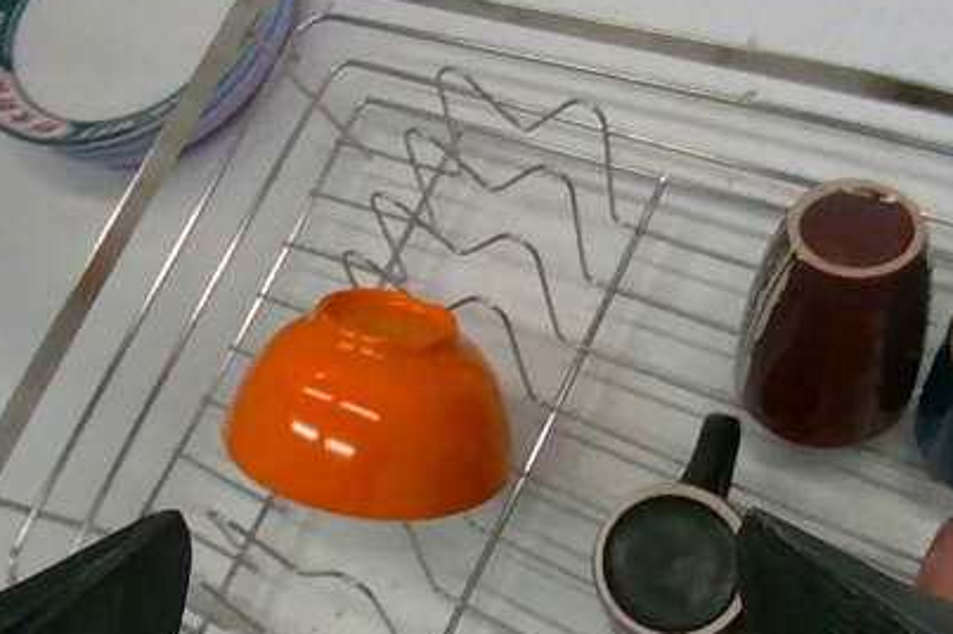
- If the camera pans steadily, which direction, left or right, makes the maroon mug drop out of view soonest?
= left
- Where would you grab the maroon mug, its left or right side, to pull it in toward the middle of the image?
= left
